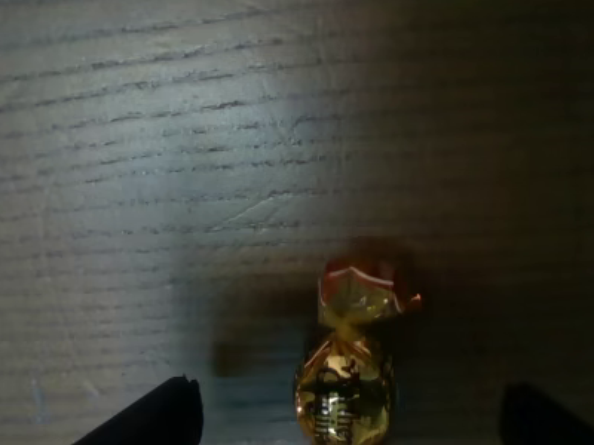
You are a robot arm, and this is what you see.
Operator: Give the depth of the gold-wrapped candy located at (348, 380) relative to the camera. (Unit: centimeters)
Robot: 9.4 cm.
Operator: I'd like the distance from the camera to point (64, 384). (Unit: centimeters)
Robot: 11.5 cm.
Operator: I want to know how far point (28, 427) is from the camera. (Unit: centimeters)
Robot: 11.9 cm.
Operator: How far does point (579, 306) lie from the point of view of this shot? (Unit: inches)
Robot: 3.9 in.
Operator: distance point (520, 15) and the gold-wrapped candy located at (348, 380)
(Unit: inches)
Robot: 3.0 in.
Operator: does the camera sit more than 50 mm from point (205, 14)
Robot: Yes.
